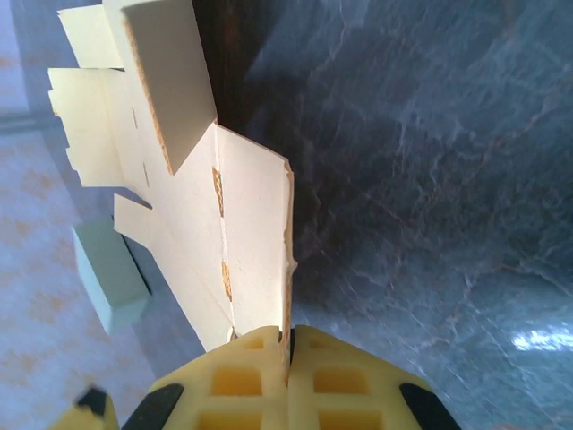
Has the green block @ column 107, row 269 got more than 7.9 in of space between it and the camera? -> Yes.
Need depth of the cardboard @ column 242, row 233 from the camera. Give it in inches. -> 5.5
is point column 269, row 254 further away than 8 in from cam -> No.
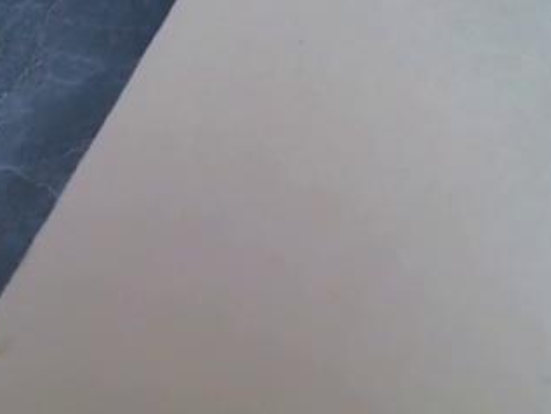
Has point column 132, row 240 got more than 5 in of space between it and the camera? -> No.
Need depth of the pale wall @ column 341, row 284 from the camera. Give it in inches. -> 2.7
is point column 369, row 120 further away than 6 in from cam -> No.
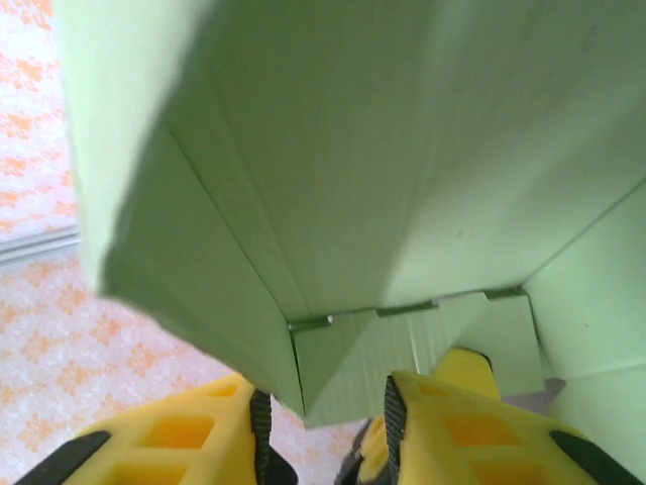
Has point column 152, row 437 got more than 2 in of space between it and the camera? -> Yes.
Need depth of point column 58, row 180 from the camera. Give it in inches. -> 24.1
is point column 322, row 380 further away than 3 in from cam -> Yes.
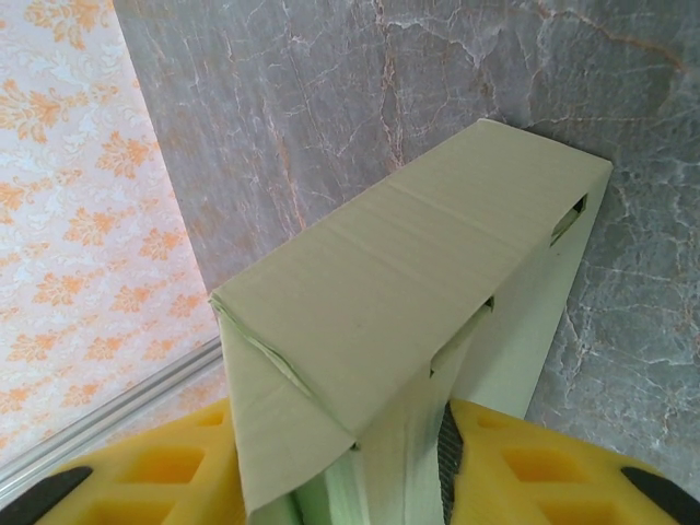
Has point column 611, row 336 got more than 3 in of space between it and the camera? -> Yes.
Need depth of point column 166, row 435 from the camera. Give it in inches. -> 2.9
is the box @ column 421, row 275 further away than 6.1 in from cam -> No.
